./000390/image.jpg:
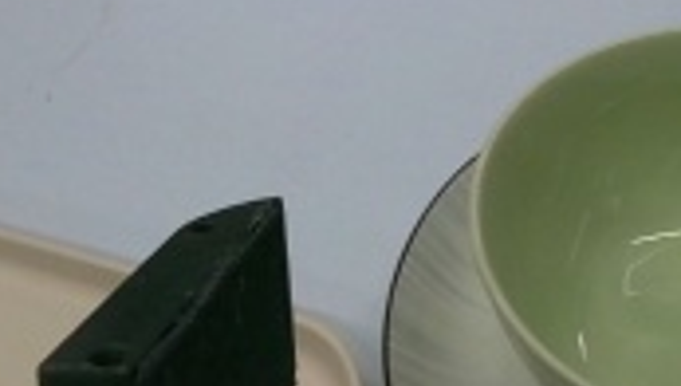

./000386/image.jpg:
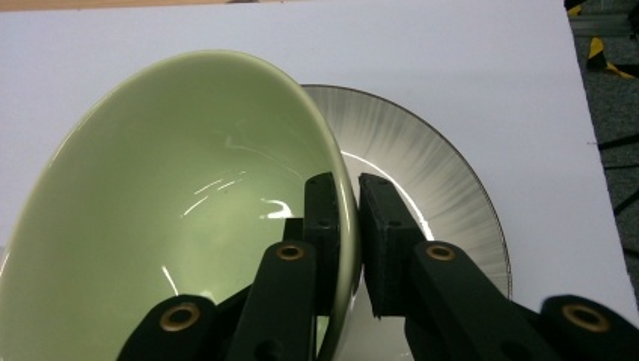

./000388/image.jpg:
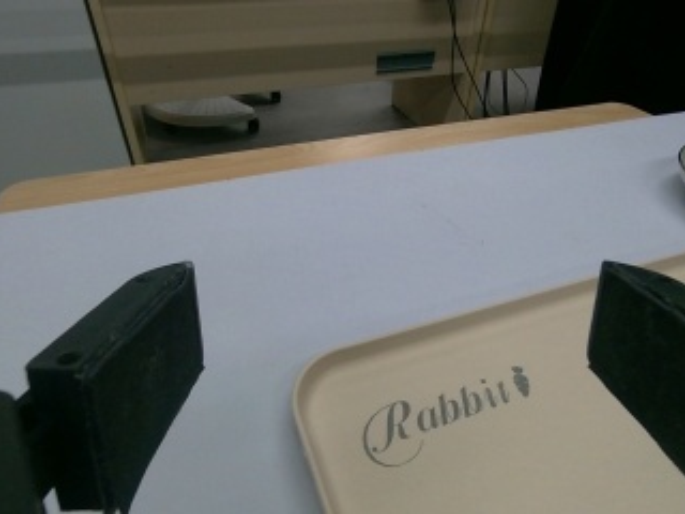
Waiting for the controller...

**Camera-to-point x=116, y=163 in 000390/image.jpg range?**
13.0 inches

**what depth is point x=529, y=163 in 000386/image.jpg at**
6.6 inches

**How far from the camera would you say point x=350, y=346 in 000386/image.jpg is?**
5.5 inches

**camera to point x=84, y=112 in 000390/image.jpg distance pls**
14.0 inches

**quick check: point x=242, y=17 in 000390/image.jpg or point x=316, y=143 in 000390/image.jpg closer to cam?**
point x=316, y=143 in 000390/image.jpg

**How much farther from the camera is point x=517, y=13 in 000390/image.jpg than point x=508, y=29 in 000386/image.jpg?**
5.5 inches

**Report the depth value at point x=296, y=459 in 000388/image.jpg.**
8.5 inches

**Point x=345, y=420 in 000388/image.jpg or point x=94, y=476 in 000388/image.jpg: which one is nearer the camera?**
point x=94, y=476 in 000388/image.jpg

